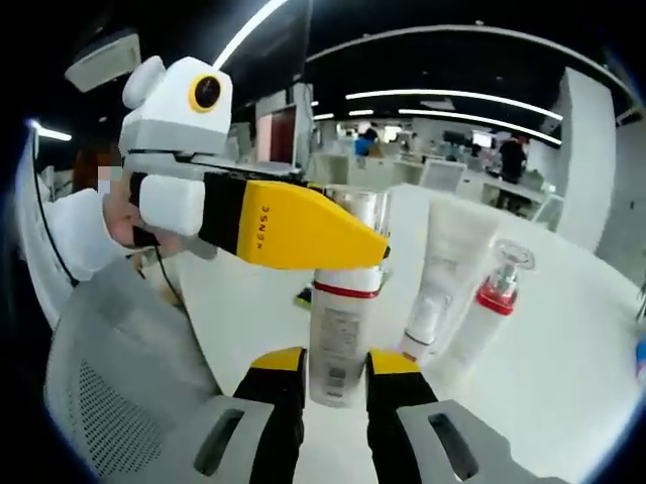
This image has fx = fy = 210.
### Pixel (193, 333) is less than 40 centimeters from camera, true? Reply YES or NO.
YES.

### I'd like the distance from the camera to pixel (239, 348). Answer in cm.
24.2 centimeters.

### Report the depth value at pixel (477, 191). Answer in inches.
74.5 inches.

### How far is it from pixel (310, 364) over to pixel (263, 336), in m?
0.194 meters.

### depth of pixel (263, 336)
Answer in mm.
264 millimeters.

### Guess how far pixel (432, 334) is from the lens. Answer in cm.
15.5 centimeters.

